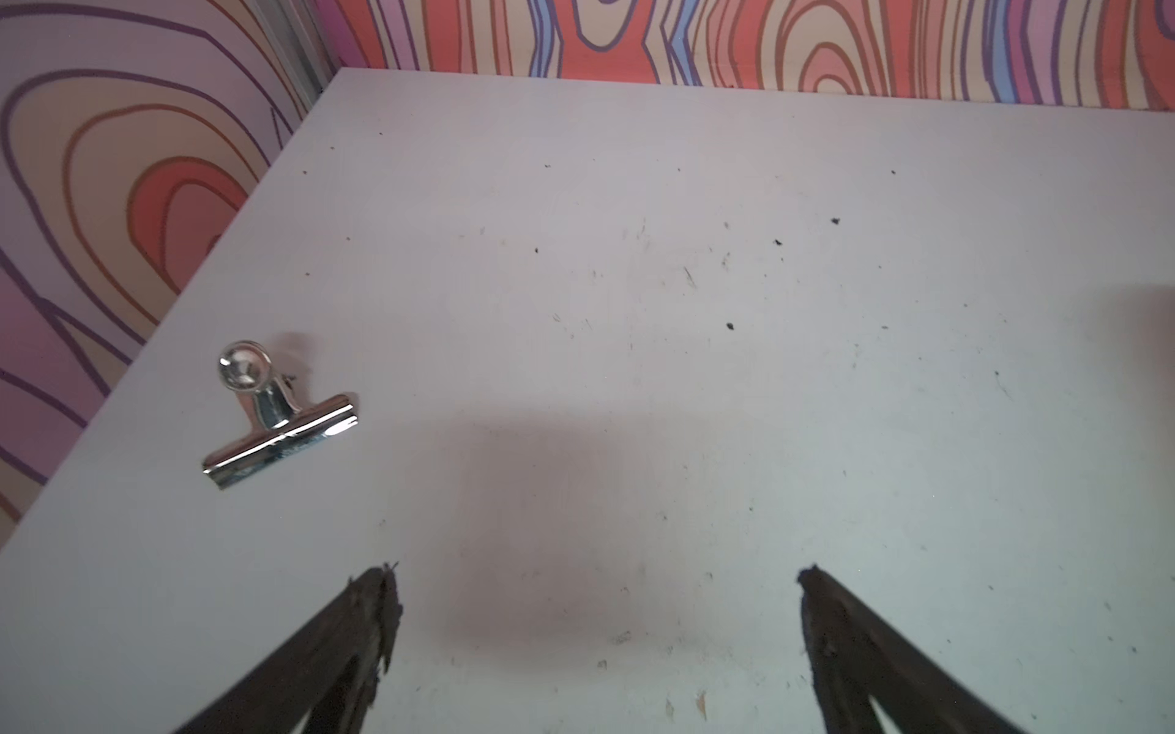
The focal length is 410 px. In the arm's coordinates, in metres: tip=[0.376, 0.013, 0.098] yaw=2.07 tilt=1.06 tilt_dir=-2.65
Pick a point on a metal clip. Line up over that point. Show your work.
Metal clip: pixel (278, 419)
Where the gripper would land: (583, 620)
Gap right in the image ≈ -0.146 m
Gap up in the image ≈ 0.076 m
Image right, in the arm's axes = (cos(yaw), sin(yaw)) = (cos(2.07), sin(2.07)) = (-0.479, 0.878)
Image up, in the arm's axes = (-sin(yaw), cos(yaw)) = (-0.878, -0.479)
Move = gap right × image right + gap up × image up = -0.146 × (-0.479, 0.878) + 0.076 × (-0.878, -0.479) = (0.003, -0.165) m
New position = tip + move = (0.376, 0.013) + (0.003, -0.165) = (0.379, -0.152) m
Length of the move = √(0.003² + (-0.165)²) = 0.165 m
Already lined up (within 0.02 m)? 0.165 ≥ 0.02, so no
